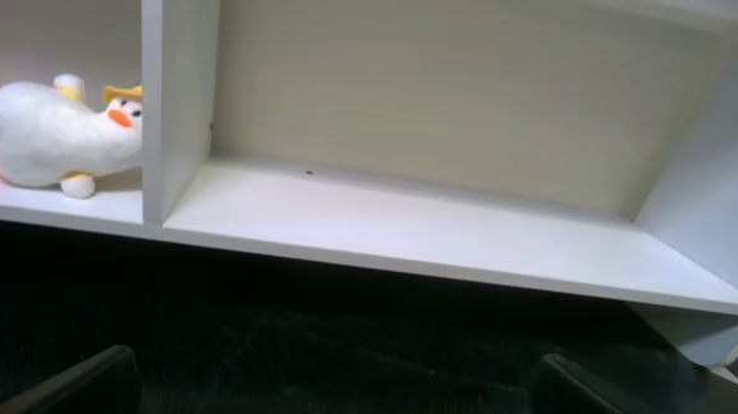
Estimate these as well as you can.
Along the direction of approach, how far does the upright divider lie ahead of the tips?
0.223 m.
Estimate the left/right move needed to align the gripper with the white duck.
Left by 0.204 m.
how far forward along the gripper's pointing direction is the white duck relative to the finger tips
0.187 m.
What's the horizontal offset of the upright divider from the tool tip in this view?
Left by 0.130 m.
